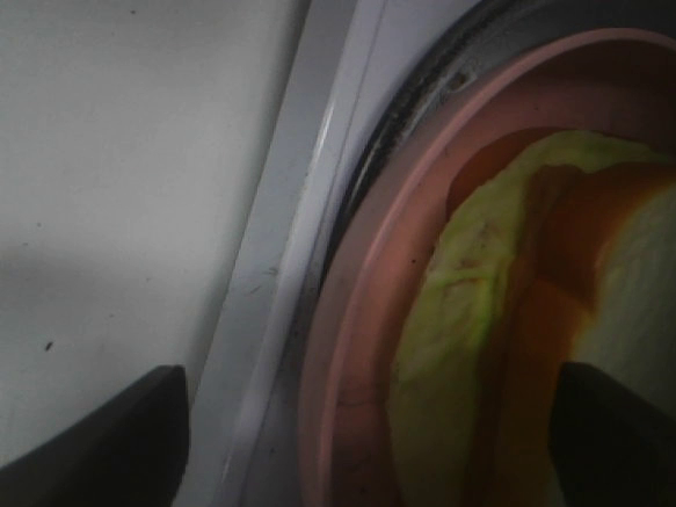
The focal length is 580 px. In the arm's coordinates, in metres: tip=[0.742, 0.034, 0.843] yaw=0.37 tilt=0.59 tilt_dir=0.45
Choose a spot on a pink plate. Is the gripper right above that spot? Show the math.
Pink plate: pixel (632, 84)
Spot straight below the gripper: (314, 360)
Gap right in the picture ≈ 0.126 m
Gap up in the picture ≈ 0.062 m
Picture right, in the arm's axes = (cos(yaw), sin(yaw)) = (cos(0.37), sin(0.37)) = (0.932, 0.362)
Picture up, in the arm's axes = (-sin(yaw), cos(yaw)) = (-0.362, 0.932)
Move = gap right × picture right + gap up × picture up = 0.126 × (0.932, 0.362) + 0.062 × (-0.362, 0.932) = (0.095, 0.103) m
Target = tip + move = (0.742, 0.034) + (0.095, 0.103) = (0.837, 0.137) m
Length of the move = √(0.095² + 0.103²) = 0.140 m
Lined up (within 0.02 m)? 0.140 ≥ 0.02, so no
